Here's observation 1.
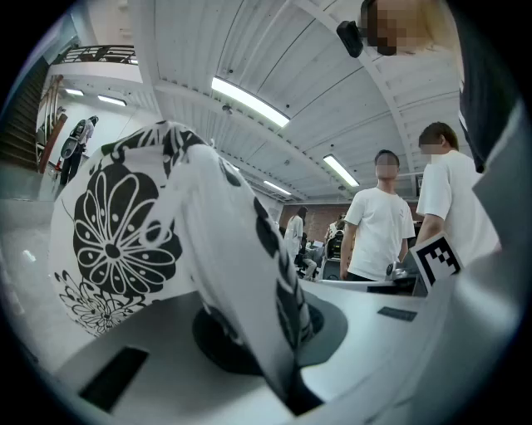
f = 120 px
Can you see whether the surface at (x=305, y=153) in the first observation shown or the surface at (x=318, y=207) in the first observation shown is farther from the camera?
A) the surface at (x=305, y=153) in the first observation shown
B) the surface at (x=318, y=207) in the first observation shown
B
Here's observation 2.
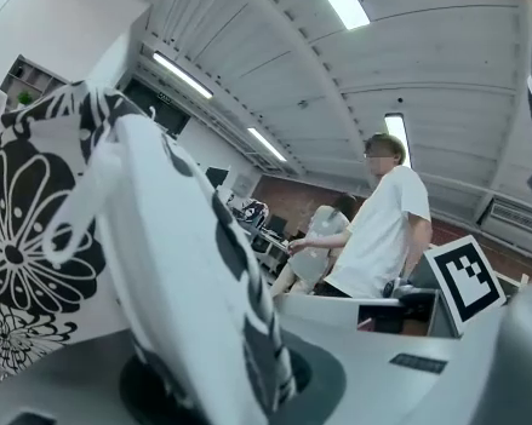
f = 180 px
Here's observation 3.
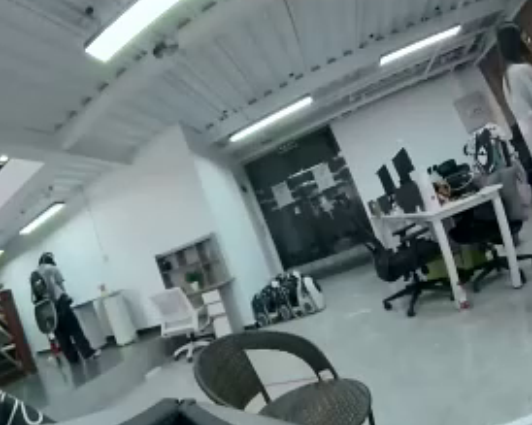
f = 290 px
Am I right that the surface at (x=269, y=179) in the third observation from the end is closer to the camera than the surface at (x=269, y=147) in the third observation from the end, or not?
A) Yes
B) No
B
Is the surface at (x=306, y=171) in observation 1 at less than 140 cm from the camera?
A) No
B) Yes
A
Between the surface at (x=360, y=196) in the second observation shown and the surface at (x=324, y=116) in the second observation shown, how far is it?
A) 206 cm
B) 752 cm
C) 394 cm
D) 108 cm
A
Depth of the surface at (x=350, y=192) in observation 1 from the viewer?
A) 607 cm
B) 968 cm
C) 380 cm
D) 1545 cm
C
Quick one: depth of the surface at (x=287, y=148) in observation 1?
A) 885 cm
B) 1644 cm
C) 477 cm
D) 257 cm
D
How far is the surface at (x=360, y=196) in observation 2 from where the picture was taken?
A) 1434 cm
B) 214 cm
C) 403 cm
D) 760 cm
C
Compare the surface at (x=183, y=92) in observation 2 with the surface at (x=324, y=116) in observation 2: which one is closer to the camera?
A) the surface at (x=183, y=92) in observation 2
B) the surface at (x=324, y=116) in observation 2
B
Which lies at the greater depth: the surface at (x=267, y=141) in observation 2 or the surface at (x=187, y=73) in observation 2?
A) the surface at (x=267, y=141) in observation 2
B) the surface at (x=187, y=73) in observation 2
A
